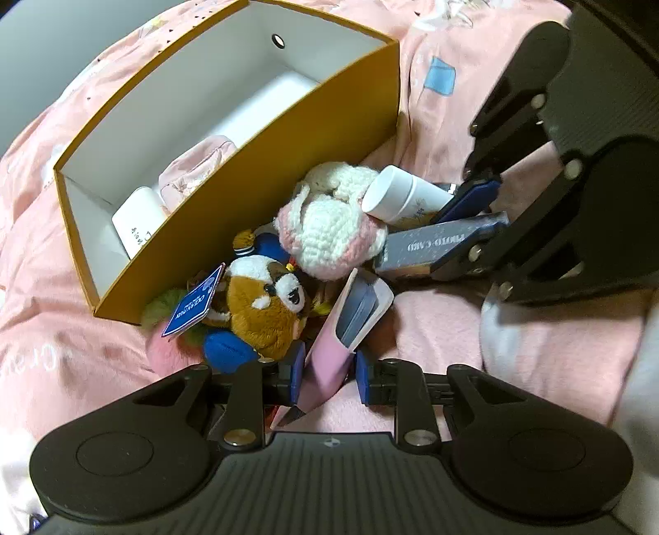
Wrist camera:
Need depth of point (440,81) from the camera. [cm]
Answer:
22.0 cm.
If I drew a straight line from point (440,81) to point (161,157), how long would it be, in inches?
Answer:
Best guess: 13.3 in.
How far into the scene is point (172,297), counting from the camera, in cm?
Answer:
It's roughly 20.9 cm from the lens.
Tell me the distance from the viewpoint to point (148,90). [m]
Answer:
It's about 0.253 m away.
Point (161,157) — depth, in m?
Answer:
0.334 m from the camera.
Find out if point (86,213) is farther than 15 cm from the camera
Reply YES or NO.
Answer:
YES.
